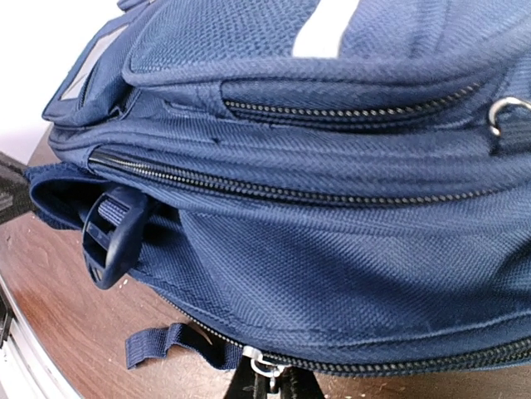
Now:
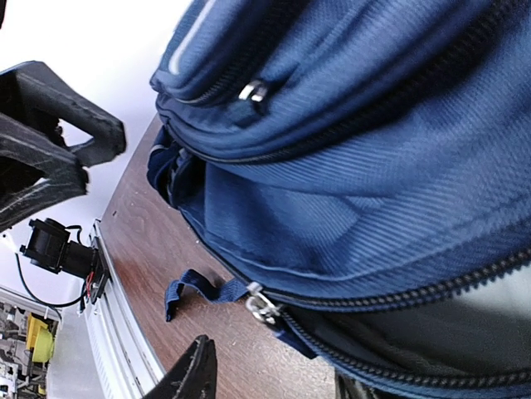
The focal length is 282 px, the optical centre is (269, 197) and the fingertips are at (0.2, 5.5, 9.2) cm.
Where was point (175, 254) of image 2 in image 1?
[94, 299]
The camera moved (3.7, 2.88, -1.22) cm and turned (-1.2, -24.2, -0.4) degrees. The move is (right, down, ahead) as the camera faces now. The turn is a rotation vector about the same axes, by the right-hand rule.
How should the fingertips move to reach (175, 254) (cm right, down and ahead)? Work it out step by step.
Same point in image 1: (94, 299)
Lens distortion: too large to triangulate
Estimated depth ≈ 27.4 cm
Right of the camera ≈ -9.7 cm
Down from the camera ≈ 5.8 cm
Offset = (right, down, depth) − fingertips = (-9.7, 5.8, 27.4) − (0.2, 5.5, 9.2) = (-9.9, 0.3, 18.2) cm
Would the fingertips close on that exact spot? no
